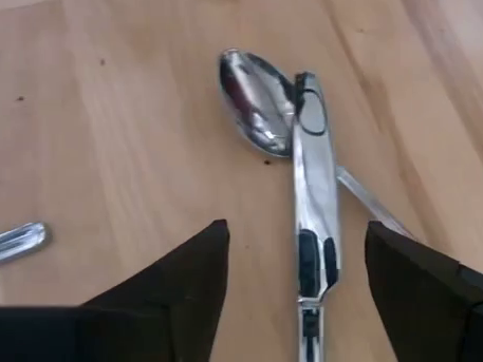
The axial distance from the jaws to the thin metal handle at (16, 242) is 3 cm.
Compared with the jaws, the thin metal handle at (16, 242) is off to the left.
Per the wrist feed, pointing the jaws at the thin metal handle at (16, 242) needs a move down.
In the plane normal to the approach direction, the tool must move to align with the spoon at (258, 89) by 2 cm left and 4 cm up.
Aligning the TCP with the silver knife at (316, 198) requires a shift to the right.
